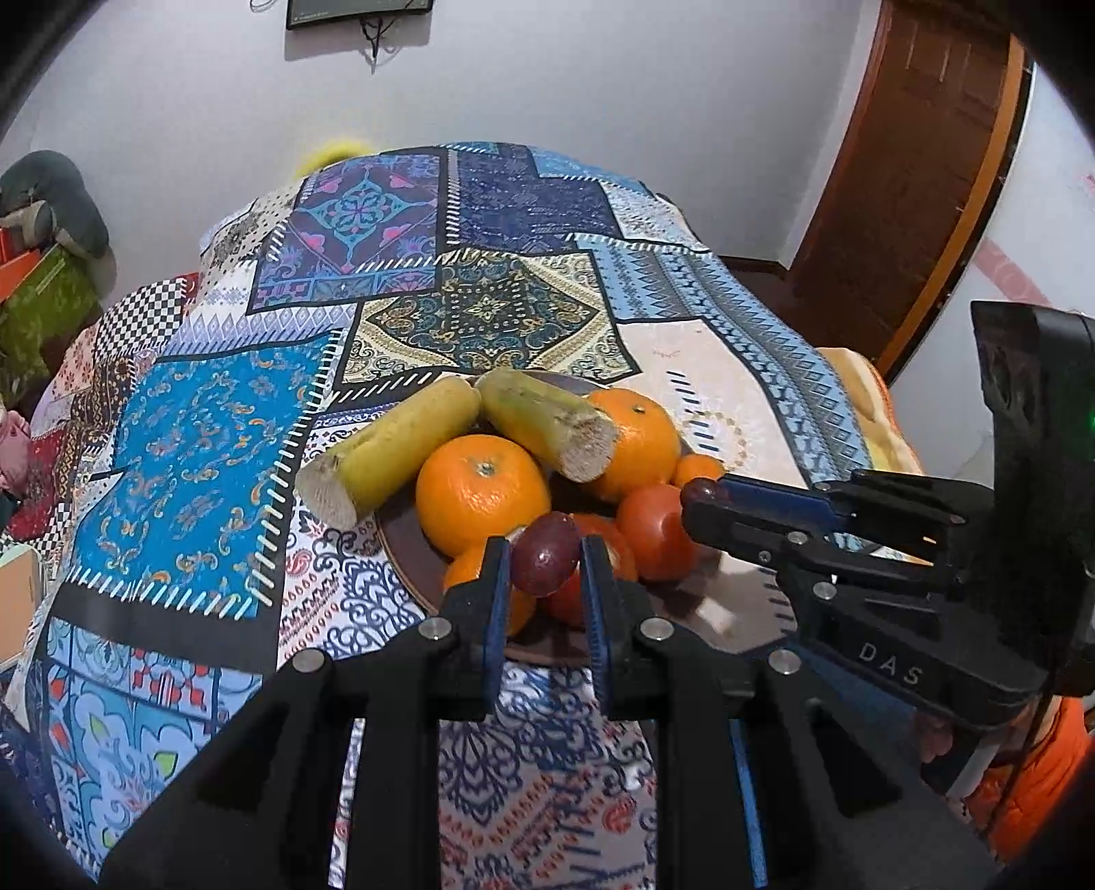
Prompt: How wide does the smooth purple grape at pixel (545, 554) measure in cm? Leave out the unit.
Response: 2.7

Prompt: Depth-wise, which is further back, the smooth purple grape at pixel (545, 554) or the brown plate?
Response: brown plate

